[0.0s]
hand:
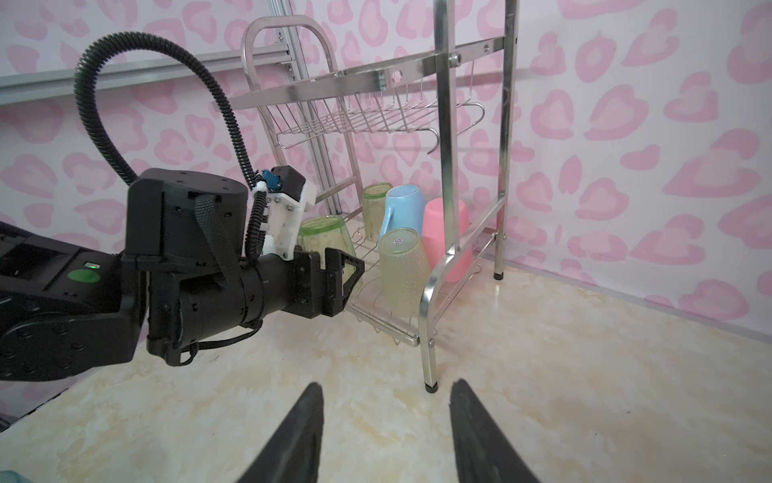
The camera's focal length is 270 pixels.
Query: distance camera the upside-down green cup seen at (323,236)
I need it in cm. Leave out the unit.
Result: 32.6
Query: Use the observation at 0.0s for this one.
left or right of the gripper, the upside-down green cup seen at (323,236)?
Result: left
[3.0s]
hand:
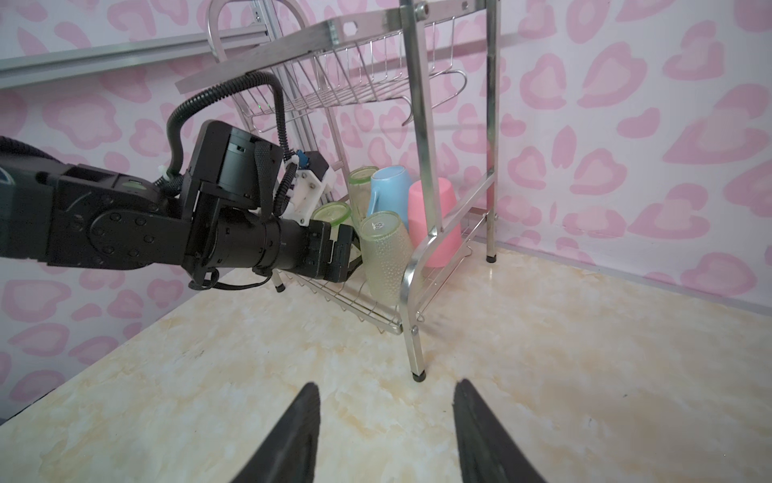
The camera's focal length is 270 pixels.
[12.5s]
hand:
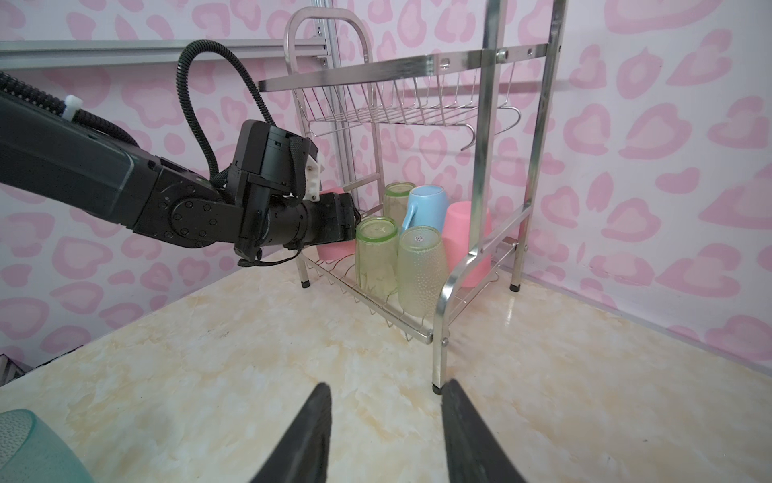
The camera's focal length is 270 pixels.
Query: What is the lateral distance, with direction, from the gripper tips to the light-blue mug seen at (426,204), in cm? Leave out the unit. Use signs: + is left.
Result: -7.4
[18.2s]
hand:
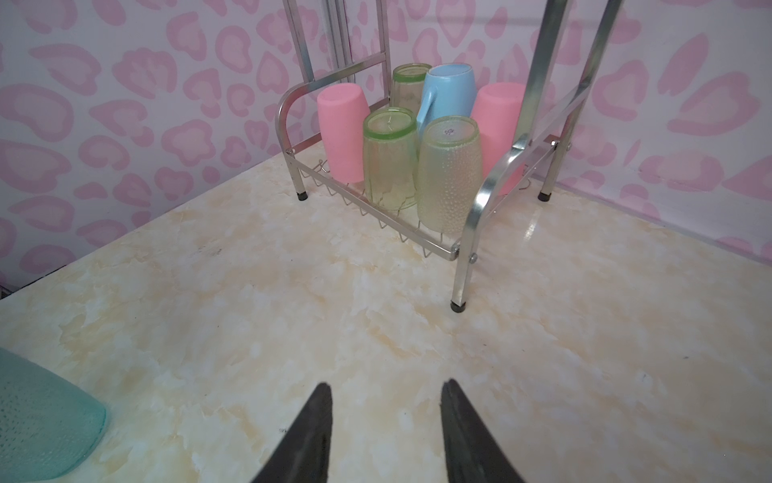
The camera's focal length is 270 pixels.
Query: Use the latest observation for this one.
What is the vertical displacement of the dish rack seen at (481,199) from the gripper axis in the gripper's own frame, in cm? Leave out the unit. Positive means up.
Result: +1.9
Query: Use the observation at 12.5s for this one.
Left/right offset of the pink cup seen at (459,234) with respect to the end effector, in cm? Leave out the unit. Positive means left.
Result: -10.9
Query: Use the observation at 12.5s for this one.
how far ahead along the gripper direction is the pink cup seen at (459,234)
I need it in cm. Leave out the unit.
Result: 27.5
